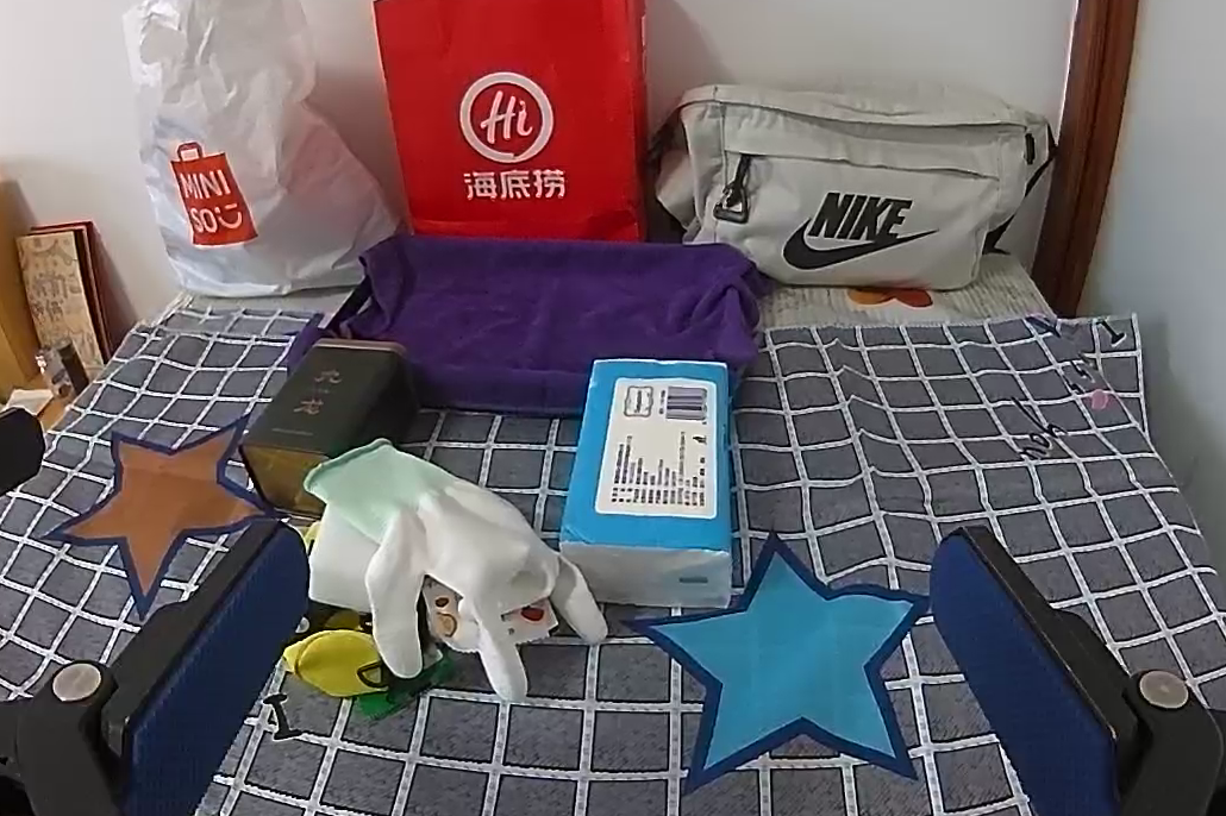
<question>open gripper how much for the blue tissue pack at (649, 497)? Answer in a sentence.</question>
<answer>To fit around the blue tissue pack at (649, 497), the fingers should spread 0.090 meters.</answer>
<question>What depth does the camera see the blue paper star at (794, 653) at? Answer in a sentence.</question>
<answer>Along the camera's viewing axis, the blue paper star at (794, 653) is 0.355 meters out.</answer>
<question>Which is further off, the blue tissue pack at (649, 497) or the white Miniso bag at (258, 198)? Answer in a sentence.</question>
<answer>Of the two, the blue tissue pack at (649, 497) and the white Miniso bag at (258, 198), the farther is the white Miniso bag.</answer>
